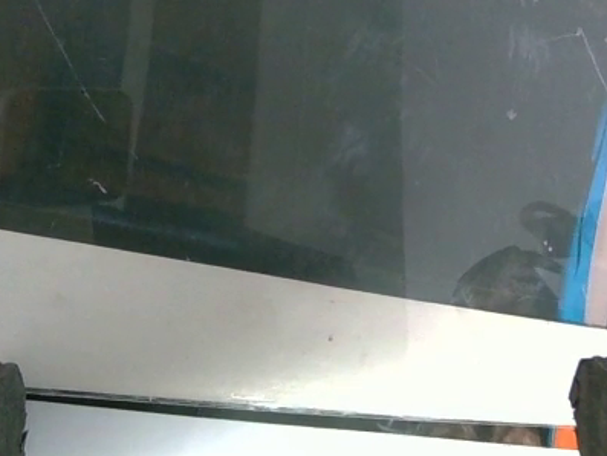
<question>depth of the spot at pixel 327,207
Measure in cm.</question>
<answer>Approximately 12.0 cm.</answer>
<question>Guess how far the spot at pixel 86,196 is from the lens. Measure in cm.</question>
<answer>10.2 cm or so.</answer>
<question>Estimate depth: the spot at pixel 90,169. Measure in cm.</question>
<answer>Approximately 10.1 cm.</answer>
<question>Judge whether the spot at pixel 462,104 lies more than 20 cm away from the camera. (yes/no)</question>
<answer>no</answer>
